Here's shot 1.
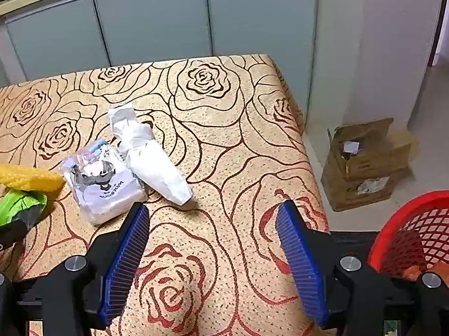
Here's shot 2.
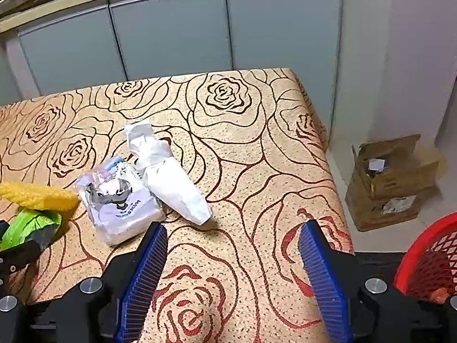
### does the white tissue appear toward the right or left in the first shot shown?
Left.

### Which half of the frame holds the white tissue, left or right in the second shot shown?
Left.

